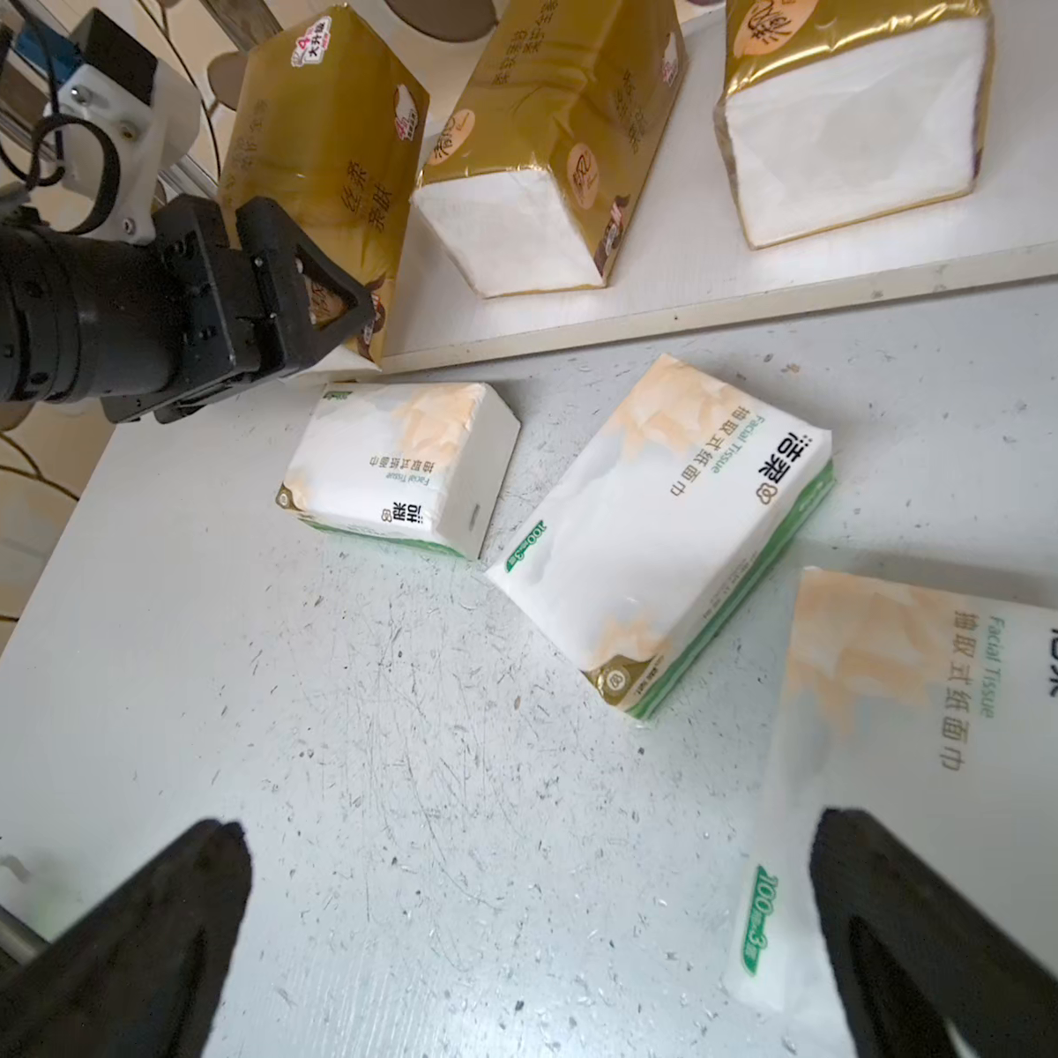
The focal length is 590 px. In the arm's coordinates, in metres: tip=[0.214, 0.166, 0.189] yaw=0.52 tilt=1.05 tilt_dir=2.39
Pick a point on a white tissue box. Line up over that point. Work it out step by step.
White tissue box: at (400, 457)
Going straight down, the gripper lands at: (729, 869)
Error right in the picture ≈ -0.140 m
Error up in the picture ≈ 0.193 m
Picture right, in the arm's axes = (cos(yaw), sin(yaw)) = (cos(0.52), sin(0.52)) = (0.868, 0.497)
Picture up, in the arm's axes = (-sin(yaw), cos(yaw)) = (-0.497, 0.868)
Move = error right × picture right + error up × picture up = -0.140 × (0.868, 0.497) + 0.193 × (-0.497, 0.868) = (-0.217, 0.098) m
New position = tip + move = (0.214, 0.166) + (-0.217, 0.098) = (-0.003, 0.264) m
Distance to move = √((-0.217)² + 0.098²) = 0.238 m
Lined up already (within 0.02 m)? 0.238 ≥ 0.02, so no
